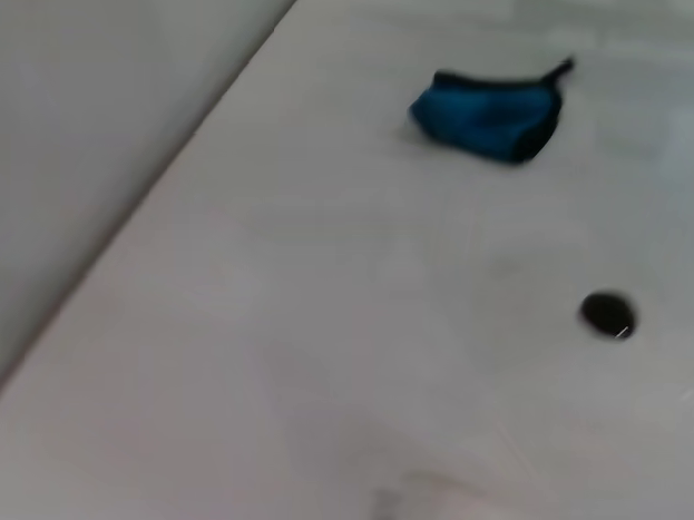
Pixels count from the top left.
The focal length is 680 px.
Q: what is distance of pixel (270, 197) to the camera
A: Maybe 56.0 centimetres.
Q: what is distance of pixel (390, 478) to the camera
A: Maybe 40.7 centimetres.
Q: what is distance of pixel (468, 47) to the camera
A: Maybe 69.9 centimetres.
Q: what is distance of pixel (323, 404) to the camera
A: Maybe 43.9 centimetres.
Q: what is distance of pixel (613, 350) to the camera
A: Maybe 46.4 centimetres.
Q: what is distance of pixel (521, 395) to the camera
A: Maybe 44.2 centimetres.
